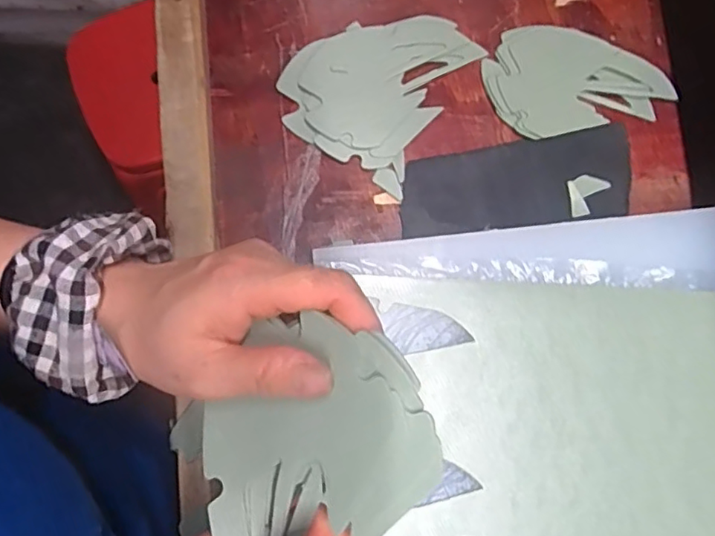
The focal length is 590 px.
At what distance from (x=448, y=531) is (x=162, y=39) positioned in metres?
0.391

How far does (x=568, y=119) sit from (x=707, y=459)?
9.82 inches

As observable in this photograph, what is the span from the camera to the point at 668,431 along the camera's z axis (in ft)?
1.209

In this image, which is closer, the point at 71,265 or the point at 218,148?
the point at 71,265

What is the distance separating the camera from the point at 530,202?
439 mm

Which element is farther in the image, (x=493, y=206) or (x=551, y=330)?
(x=493, y=206)

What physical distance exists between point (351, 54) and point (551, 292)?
0.226 metres

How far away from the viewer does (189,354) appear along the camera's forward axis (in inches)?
9.21

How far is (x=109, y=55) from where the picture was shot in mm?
940

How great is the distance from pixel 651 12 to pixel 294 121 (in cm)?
29.3

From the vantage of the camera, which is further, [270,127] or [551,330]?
[270,127]

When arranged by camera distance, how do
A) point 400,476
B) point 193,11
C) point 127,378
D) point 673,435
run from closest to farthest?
point 400,476
point 127,378
point 673,435
point 193,11

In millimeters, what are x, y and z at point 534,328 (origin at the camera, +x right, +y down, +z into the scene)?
(115, 39, 384)

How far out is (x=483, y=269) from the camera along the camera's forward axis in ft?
1.269

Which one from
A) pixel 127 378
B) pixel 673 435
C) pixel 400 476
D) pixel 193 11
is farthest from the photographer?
pixel 193 11

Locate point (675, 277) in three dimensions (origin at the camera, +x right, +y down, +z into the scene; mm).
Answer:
(207, 6, 385)

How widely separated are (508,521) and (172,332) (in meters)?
0.249

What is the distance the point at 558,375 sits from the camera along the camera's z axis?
379 mm

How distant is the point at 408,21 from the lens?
450 millimetres

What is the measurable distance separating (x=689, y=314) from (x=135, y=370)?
337mm

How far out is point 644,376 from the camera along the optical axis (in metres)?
0.375

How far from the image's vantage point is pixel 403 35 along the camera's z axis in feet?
1.464

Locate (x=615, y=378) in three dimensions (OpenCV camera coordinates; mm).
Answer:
(164, 71, 376)
